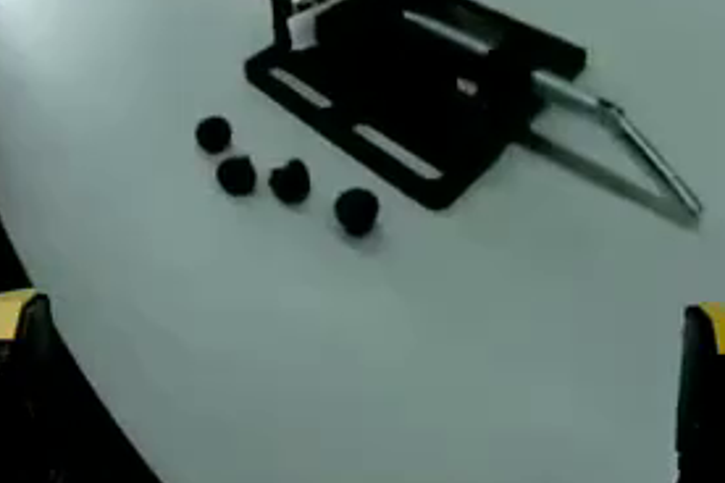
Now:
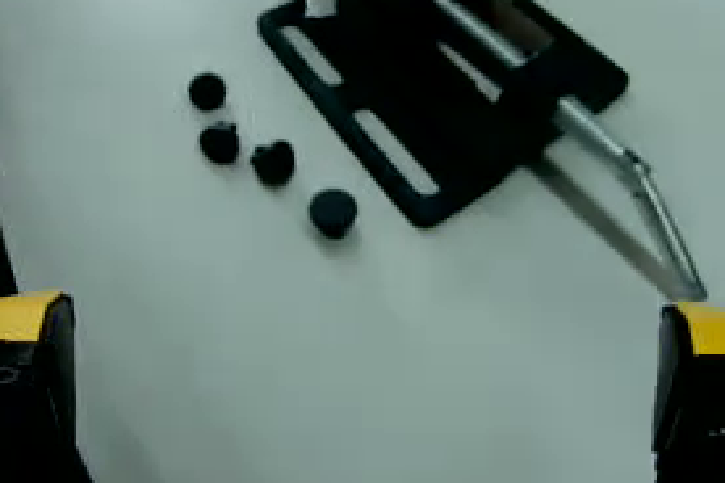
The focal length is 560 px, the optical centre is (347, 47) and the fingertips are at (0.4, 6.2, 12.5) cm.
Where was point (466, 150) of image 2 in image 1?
[458, 140]
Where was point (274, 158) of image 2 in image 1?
[289, 178]
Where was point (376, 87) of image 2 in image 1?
[364, 104]
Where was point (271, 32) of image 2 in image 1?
[259, 74]
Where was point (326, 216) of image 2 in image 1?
[351, 214]
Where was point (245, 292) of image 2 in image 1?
[289, 298]
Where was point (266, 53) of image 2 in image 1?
[258, 93]
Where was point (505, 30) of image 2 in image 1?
[471, 28]
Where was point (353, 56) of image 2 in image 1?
[339, 80]
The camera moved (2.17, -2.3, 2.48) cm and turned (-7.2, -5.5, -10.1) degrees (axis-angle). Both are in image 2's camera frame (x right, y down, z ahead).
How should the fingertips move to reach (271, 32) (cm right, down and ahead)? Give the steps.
Match in image 1: (259, 74)
Lens distortion: small
With the camera's turn undone = (259, 74) rotated by (7.2, 5.5, 10.1) degrees = (316, -7)
Disparity in x = 316 - 271 = 45 px
Pixels from centre = 316 - 347 = -31 px
Depth = (focal length * move right - pixels from centre * move ahead) / disparity = (560 * 2.17 - (-31) * 2.48) / 45 = (1215.2 - (-76.88)) / 45 = 1292.08 / 45 = 28.7 cm
Right of the camera = (x - centre x) * depth / focal length = (271 - 347) * 28.7 / 560 = -3.9 cm
Down from the camera = (y - centre y) * depth / focal length = (32 - 47) * 28.7 / 560 = -0.8 cm
From the fingertips = (right, down, depth) - fingertips = (-3.9, -0.8, 28.7) - (0.4, 6.2, 12.5) = (-4.3, -7.0, 16.2) cm
Between the fingers? no
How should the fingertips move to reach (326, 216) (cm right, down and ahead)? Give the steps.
Match in image 1: (351, 214)
Lens distortion: small
With the camera's turn undone = (351, 214) rotated by (7.2, 5.5, 10.1) degrees = (381, 143)
Disparity in y = 143 - 216 = -73 px
Pixels from centre = 143 - 47 = 96 px
Depth = (focal length * move down - pixels from centre * move ahead) / disparity = (560 * (-2.3) - 96 * 2.48) / (-73) = (-1288 - 238.08) / (-73) = -1526.08 / (-73) = 20.9 cm
Right of the camera: about -0.8 cm
Down from the camera: about 6.5 cm
From the fingertips = (right, down, depth) - fingertips = (-0.8, 6.5, 20.9) - (0.4, 6.2, 12.5) = (-1.2, 0.3, 8.4) cm
Between the fingers? no
